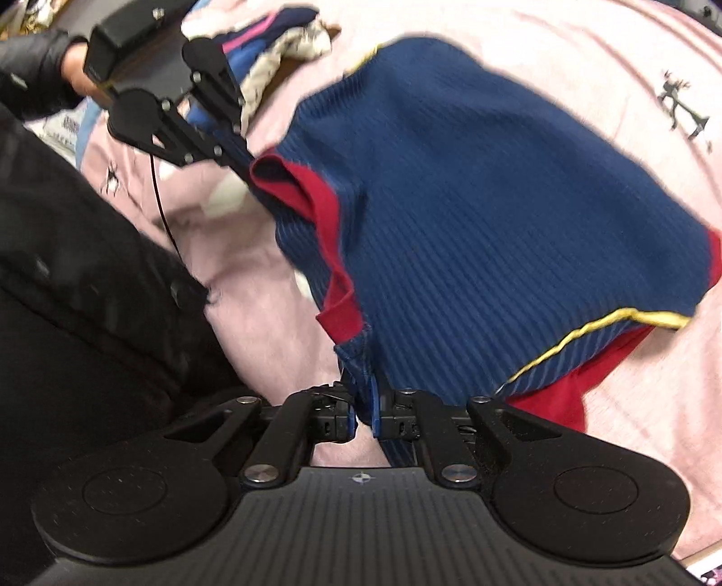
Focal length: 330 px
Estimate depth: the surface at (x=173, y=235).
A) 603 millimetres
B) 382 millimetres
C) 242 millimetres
B) 382 millimetres
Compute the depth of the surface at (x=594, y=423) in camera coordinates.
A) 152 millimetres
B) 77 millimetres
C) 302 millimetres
A) 152 millimetres
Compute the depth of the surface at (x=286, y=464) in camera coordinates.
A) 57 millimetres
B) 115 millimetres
A) 57 millimetres
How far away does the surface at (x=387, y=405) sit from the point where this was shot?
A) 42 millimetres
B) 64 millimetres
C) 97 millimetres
C) 97 millimetres
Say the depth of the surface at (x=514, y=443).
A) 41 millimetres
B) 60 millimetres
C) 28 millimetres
B) 60 millimetres
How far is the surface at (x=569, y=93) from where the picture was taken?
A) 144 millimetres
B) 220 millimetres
B) 220 millimetres
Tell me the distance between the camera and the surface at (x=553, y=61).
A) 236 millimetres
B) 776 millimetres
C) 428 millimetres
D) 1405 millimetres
A) 236 millimetres
